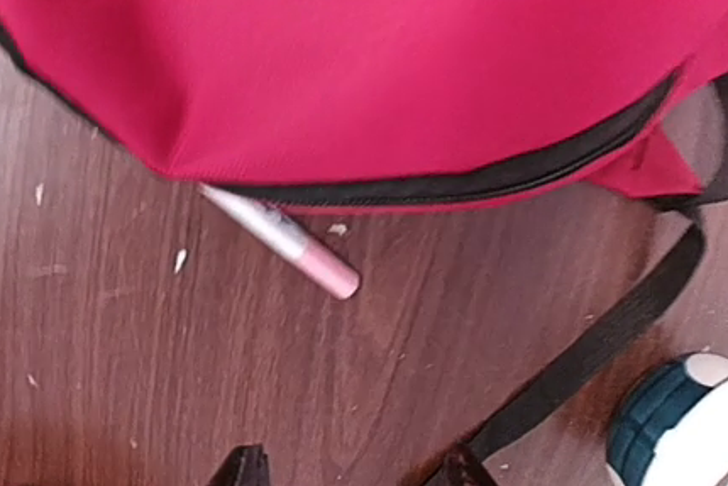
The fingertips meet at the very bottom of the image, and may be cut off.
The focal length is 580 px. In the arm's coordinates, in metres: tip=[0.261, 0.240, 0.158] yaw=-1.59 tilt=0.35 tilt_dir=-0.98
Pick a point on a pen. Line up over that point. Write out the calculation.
Pen: pixel (285, 243)
Spot straight below the gripper: (246, 229)
Gap right in the image ≈ 0.015 m
Gap up in the image ≈ -0.007 m
Image right, in the arm's axes = (cos(yaw), sin(yaw)) = (cos(-1.59), sin(-1.59)) = (-0.019, -1.000)
Image up, in the arm's axes = (-sin(yaw), cos(yaw)) = (1.000, -0.019)
Move = gap right × image right + gap up × image up = 0.015 × (-0.019, -1.000) + (-0.007) × (1.000, -0.019) = (-0.007, -0.015) m
Target = tip + move = (0.261, 0.240) + (-0.007, -0.015) = (0.254, 0.225) m
Distance to move = √((-0.007)² + (-0.015)²) = 0.017 m
Already lined up (within 0.02 m)? 0.017 < 0.02, so yes
